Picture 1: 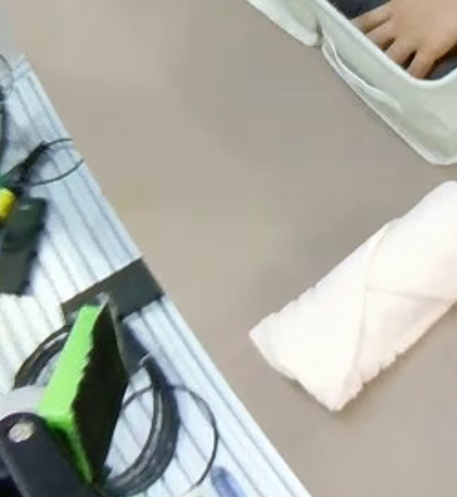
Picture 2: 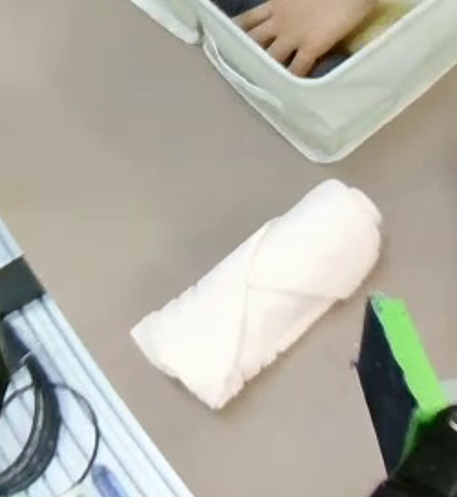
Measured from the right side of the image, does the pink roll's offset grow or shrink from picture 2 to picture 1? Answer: shrink
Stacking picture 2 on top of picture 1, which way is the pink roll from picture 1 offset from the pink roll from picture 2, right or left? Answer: right
